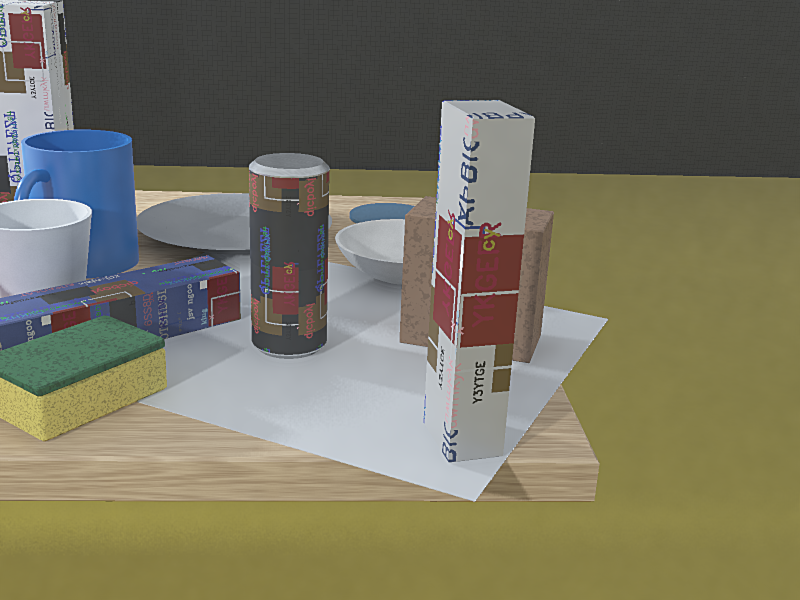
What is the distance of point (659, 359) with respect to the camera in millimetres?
2253

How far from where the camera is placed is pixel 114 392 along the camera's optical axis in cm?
57.0

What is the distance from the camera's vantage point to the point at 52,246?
656 mm

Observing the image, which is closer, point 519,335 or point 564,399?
point 564,399

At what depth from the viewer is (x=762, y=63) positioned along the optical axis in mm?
3860

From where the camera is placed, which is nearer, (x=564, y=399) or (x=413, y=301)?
(x=564, y=399)

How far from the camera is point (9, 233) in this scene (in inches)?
25.33

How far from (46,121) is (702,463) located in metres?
1.40

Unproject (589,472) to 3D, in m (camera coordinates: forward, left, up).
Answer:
(0.550, -0.110, -0.100)

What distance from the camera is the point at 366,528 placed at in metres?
1.57

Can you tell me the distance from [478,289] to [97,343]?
0.799 feet

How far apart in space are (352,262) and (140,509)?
977 mm

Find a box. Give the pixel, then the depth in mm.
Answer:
(476,274), 497 mm

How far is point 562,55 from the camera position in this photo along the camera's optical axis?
377.1 centimetres

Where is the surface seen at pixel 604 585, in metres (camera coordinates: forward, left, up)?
(1.462, -0.315, -0.440)

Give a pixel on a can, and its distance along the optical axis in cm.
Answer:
(289, 254), 62.3 cm

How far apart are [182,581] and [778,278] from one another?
6.834 feet

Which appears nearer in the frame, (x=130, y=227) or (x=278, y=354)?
(x=278, y=354)

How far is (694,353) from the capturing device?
2294mm
